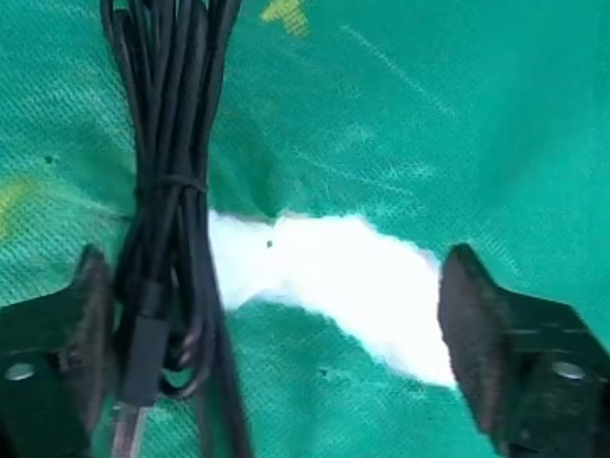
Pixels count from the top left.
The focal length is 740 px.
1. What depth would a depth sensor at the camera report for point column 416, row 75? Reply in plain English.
Roughly 19.1 cm.
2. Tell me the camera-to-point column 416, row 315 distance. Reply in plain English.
Close to 18.6 cm.
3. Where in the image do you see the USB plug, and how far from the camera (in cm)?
column 169, row 190, 15.6 cm
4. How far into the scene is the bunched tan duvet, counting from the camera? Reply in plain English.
I'd need a view that shows the bunched tan duvet, and this one doesn't.
